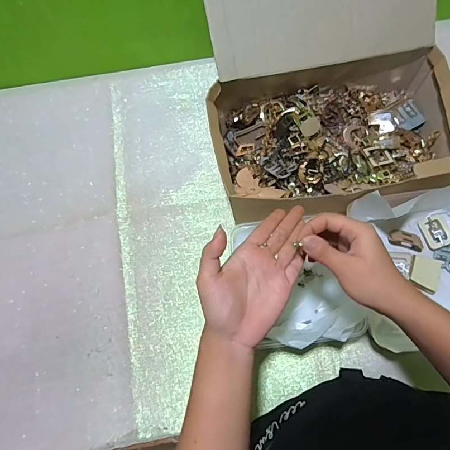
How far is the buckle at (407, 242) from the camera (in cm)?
54.8
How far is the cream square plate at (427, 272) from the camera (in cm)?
53.1
